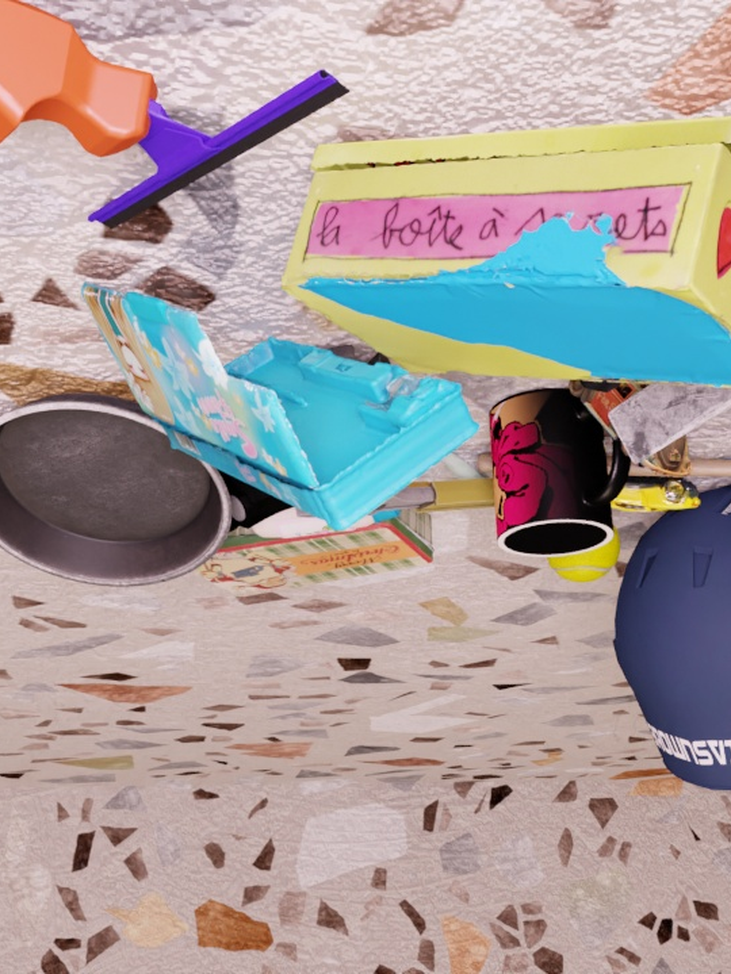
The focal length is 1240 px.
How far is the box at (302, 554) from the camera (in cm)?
108.0
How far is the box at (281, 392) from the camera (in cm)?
65.6
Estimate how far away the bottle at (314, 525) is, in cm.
98.0
